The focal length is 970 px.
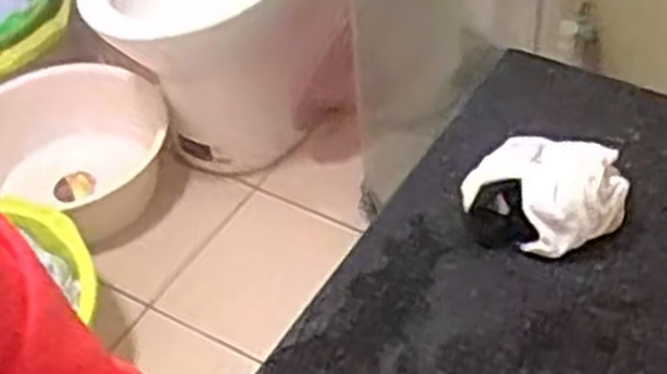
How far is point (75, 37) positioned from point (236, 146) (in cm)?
37.8

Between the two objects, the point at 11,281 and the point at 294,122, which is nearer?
the point at 11,281

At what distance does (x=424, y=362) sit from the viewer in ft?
1.74

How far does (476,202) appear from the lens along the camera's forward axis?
1.961ft

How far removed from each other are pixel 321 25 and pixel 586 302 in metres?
1.16

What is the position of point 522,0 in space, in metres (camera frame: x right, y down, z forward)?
(0.355, -0.350, 1.826)

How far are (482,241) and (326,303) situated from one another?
0.336 feet

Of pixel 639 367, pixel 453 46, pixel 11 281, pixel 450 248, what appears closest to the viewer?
pixel 11 281

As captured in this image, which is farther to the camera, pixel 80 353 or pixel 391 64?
pixel 391 64

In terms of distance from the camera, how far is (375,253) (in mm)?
593

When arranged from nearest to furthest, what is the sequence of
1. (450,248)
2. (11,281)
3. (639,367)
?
1. (11,281)
2. (639,367)
3. (450,248)

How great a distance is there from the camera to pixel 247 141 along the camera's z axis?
174.6 centimetres

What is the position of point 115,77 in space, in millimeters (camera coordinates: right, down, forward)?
(-387, -194, 1745)

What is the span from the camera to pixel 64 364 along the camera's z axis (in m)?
0.32

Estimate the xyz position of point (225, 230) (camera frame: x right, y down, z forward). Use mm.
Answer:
(-201, 81, 1814)

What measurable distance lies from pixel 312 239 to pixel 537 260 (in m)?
1.20

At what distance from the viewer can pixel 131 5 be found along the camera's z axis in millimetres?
1751

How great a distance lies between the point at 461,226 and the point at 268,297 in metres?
1.26

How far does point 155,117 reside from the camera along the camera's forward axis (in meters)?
1.76

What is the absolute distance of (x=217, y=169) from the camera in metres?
1.78

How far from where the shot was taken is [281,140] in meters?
1.75

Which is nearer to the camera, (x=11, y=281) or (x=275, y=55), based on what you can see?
(x=11, y=281)

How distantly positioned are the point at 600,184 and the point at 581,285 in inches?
2.37
